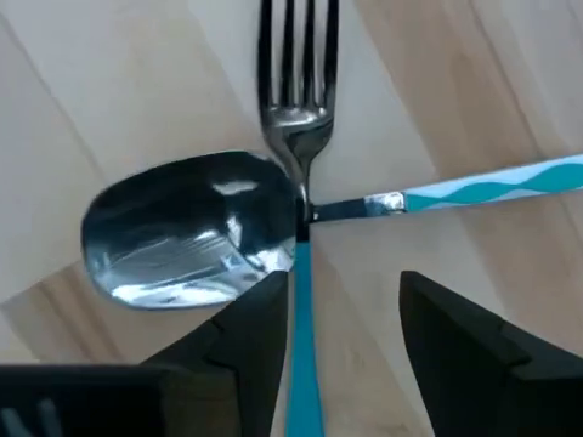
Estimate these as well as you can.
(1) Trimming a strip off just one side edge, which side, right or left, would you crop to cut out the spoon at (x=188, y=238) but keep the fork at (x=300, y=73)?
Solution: left
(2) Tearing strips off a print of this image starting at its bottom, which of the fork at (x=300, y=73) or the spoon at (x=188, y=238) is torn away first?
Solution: the spoon
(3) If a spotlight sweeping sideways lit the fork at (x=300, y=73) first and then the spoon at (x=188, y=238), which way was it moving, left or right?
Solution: left
